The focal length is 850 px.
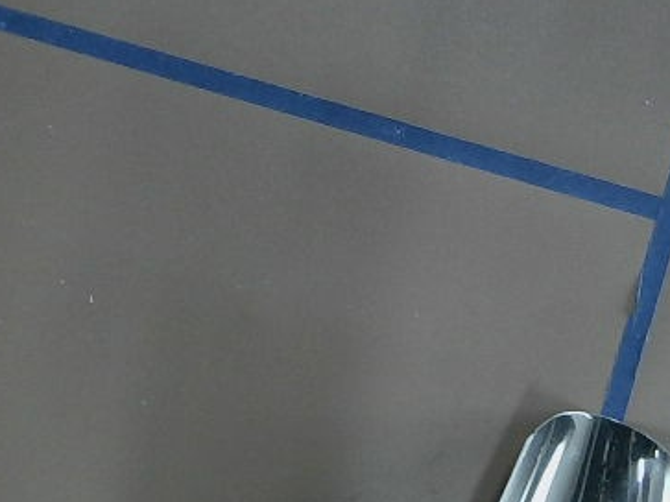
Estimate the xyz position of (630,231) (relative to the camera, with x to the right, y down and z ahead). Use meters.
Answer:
(0.122, -0.008, 0.342)

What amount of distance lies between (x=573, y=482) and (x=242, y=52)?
0.219 meters

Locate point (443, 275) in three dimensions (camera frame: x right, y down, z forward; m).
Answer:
(0.045, 0.010, 0.348)

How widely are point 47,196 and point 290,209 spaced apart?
0.099 meters

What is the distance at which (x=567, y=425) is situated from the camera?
33.2cm

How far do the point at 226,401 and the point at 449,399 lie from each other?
91 mm

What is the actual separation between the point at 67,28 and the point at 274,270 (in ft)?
0.428

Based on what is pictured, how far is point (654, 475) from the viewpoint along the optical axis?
1.062ft

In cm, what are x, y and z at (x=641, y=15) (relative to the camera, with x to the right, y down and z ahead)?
(12.7, -9.8, 34.6)

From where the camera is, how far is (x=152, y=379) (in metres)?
0.356

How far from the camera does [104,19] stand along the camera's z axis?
1.195 feet

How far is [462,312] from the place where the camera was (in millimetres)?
347

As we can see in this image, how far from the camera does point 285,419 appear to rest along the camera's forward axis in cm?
35.1

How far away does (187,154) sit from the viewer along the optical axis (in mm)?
359

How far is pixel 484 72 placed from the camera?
350 mm

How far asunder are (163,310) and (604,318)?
0.181 m

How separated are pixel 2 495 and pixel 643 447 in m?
0.259

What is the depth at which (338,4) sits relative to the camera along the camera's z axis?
0.356m
